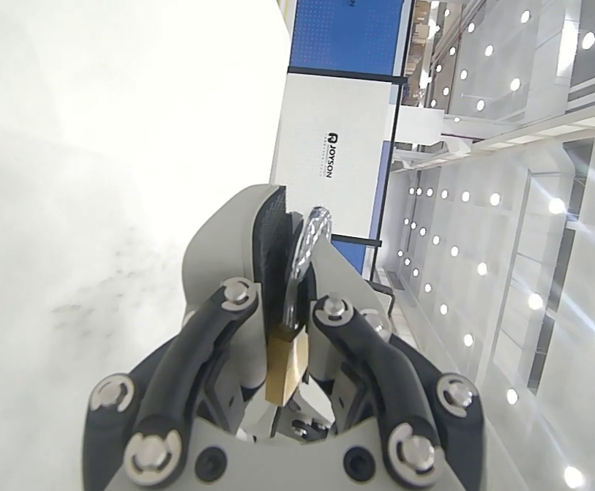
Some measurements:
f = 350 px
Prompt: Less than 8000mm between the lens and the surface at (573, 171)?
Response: Yes

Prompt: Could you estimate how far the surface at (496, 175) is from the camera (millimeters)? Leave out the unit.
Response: 5516

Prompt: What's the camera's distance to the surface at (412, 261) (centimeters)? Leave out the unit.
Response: 730.8

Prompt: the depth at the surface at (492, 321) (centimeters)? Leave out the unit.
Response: 554.8

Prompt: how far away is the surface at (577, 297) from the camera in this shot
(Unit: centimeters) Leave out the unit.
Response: 427.4

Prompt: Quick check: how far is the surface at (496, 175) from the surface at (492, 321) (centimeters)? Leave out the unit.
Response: 231.7

